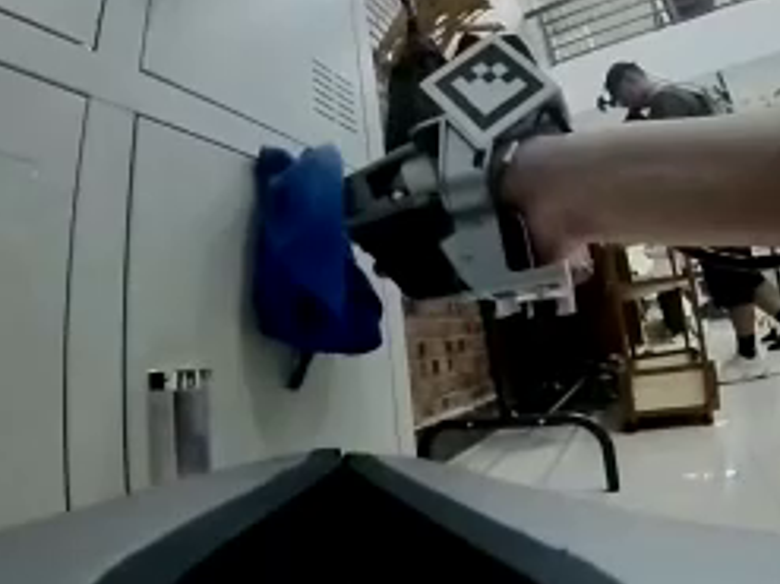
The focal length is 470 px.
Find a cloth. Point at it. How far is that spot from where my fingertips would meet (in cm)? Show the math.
Where the fingertips would meet: at (375, 446), depth ~ 11.0 cm
Cloth: at (317, 304), depth ~ 30.2 cm
Ahead = object depth - fingertip depth = 30.2 - 11.0 = 19.2 cm
Right of the fingertips ~ -2.4 cm
Down from the fingertips ~ -0.4 cm
Total distance = sqrt(ahead**2 + right**2 + down**2) = sqrt(19.2**2 + (-2.4)**2 + (-0.4)**2) = 19.4 cm
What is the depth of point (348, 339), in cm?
31.8
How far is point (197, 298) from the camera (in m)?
0.283
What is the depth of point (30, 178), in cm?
21.5
